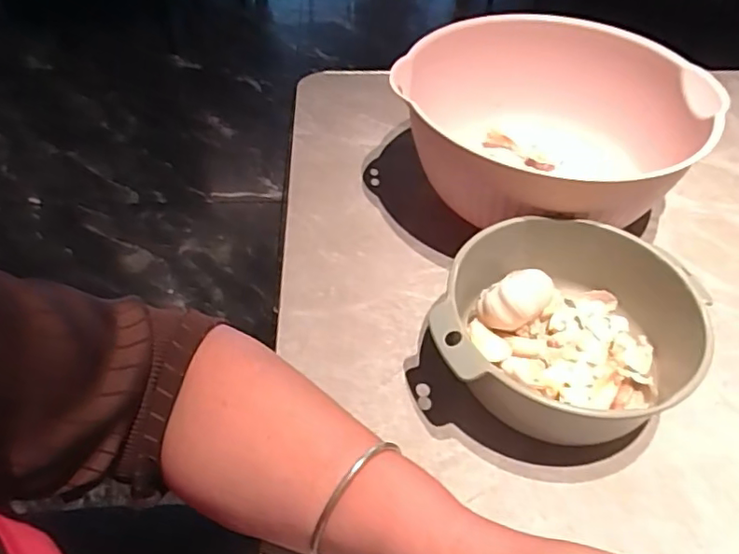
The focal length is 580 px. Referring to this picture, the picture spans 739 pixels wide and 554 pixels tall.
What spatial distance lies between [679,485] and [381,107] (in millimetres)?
468

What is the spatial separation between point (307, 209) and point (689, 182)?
1.231 feet

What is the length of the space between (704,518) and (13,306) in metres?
0.405

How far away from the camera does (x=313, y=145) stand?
0.607 m

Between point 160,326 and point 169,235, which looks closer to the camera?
point 160,326

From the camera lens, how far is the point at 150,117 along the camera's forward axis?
1.935 meters

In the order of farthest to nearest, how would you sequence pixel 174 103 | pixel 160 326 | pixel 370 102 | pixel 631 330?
pixel 174 103
pixel 370 102
pixel 631 330
pixel 160 326

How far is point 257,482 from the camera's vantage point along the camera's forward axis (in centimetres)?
29.2

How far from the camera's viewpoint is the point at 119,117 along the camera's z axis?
1.861 metres

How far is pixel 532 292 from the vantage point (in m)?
0.413

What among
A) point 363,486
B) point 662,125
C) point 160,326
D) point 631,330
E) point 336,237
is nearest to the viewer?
point 363,486

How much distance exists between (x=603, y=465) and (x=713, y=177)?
0.354 metres

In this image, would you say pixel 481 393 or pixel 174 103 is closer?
pixel 481 393

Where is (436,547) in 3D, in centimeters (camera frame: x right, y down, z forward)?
(2.8, 11.4, 24.3)

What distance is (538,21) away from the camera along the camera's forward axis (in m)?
0.555

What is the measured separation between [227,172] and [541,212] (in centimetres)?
148.6

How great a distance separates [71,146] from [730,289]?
1.850 m

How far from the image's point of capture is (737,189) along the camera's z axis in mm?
560

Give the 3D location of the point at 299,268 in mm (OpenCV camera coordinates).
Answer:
(-59, -7, 486)

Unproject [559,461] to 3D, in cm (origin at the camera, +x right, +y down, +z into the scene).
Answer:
(12.2, 11.9, 37.2)

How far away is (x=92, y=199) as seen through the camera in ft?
5.284

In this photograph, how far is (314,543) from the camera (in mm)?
289

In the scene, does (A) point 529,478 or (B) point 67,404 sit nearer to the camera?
(B) point 67,404
